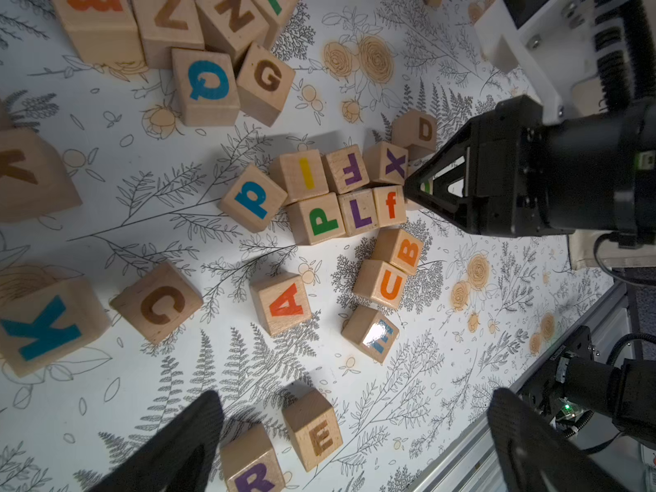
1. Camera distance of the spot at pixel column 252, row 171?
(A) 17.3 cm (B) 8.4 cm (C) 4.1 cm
A
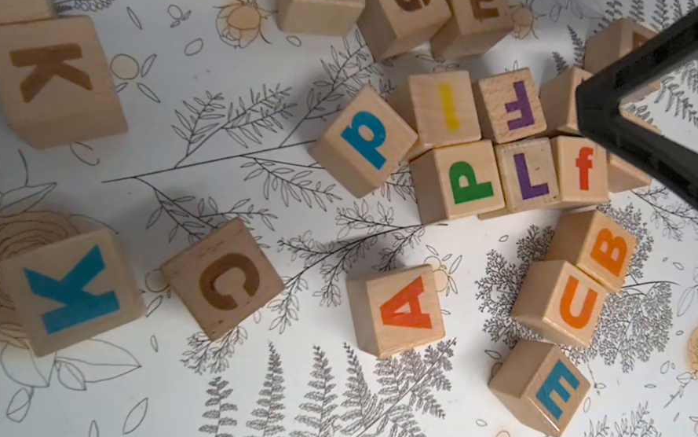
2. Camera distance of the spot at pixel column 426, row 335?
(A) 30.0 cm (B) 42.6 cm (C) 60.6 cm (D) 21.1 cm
D
